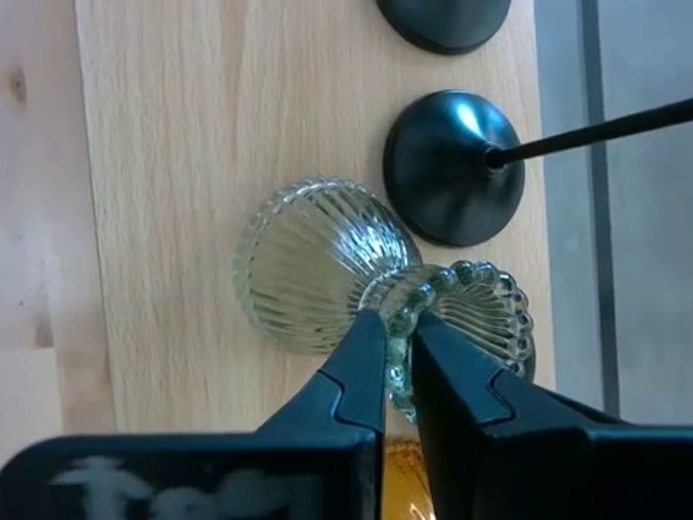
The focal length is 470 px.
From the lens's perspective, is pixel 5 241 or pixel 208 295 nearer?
pixel 208 295

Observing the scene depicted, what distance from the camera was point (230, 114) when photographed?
0.166m

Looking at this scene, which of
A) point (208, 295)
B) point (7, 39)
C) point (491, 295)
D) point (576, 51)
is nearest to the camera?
point (491, 295)

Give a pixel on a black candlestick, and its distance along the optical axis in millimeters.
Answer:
(454, 165), 178 millimeters

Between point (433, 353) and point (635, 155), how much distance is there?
1811 millimetres

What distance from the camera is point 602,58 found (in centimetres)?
148.7

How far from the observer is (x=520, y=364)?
0.399 feet

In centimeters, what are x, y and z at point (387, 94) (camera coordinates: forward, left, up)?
(18.4, -1.6, 6.6)

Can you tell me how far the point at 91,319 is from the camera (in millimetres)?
285

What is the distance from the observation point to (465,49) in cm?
18.9

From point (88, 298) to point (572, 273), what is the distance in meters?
1.494

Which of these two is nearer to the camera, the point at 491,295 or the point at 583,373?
the point at 491,295

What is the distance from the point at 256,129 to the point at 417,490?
0.485ft

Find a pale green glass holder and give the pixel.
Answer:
(319, 267)

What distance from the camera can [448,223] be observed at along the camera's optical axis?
0.186 metres

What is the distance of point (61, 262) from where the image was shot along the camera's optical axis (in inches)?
10.96

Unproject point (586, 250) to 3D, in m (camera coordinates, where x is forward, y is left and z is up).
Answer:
(1.504, -0.789, 0.031)

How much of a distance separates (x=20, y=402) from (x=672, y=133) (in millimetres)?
1973

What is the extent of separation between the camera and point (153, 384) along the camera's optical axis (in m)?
0.163
